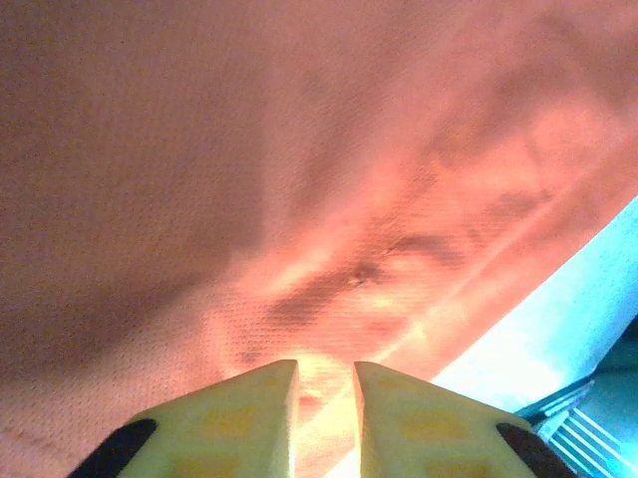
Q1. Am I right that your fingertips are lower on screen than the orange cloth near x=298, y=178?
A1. yes

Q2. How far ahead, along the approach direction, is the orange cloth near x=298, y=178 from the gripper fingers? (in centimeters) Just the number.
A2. 3.2

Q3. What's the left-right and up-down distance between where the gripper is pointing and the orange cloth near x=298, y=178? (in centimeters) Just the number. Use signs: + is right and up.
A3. [-0.7, 4.0]

